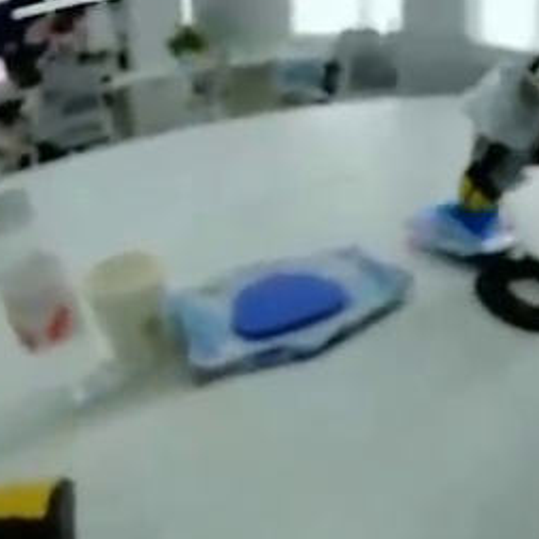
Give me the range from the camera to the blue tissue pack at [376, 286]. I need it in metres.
0.433 metres
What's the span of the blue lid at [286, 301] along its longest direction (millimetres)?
108 millimetres
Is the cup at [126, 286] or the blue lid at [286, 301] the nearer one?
the cup
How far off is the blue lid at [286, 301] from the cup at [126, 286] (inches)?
5.9 inches
